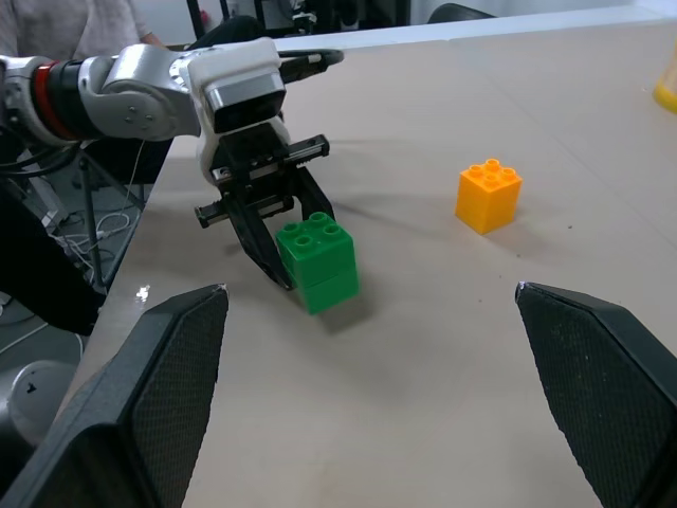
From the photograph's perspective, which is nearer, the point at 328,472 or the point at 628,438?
the point at 628,438

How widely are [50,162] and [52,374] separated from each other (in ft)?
0.625

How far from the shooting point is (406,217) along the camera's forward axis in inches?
12.36

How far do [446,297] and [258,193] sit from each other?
5.32 inches

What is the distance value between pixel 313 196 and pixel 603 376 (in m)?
0.222

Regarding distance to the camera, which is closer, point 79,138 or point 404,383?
point 404,383

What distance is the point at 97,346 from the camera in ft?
0.828

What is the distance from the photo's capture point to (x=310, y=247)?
0.220m

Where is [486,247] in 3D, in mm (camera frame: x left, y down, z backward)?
(-103, -5, -282)

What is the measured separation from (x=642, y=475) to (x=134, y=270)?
307 millimetres

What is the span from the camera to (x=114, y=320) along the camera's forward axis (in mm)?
266

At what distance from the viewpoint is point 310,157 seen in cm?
27.5

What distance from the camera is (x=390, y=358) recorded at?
0.220m

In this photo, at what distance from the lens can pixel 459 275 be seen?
0.262 m

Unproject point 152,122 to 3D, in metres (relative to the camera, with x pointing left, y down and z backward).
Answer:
(0.126, -0.092, -0.288)

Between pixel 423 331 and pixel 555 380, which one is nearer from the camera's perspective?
pixel 555 380

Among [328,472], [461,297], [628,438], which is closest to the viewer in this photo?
[628,438]

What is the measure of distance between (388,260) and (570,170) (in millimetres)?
192

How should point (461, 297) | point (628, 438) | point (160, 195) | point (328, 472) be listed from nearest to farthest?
point (628, 438), point (328, 472), point (461, 297), point (160, 195)

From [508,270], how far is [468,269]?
0.025 meters

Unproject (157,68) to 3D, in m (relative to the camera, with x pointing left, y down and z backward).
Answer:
(0.119, -0.126, -0.279)

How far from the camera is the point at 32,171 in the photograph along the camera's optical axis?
36.2cm

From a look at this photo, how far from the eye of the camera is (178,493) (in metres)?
0.070
